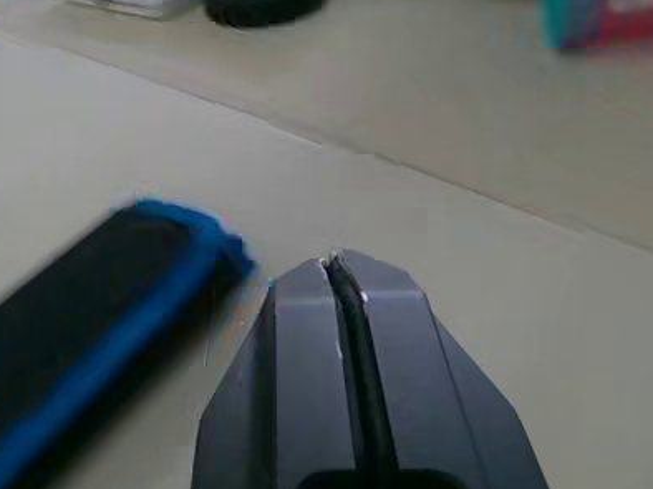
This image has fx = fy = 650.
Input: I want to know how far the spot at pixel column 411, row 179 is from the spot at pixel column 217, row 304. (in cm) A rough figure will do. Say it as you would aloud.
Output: nine centimetres
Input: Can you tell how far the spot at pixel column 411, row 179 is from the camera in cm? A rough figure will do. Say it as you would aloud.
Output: twenty-seven centimetres
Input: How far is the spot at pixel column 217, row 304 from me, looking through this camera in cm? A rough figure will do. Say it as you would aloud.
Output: twenty-three centimetres
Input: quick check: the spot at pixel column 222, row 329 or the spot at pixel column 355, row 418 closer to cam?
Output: the spot at pixel column 355, row 418
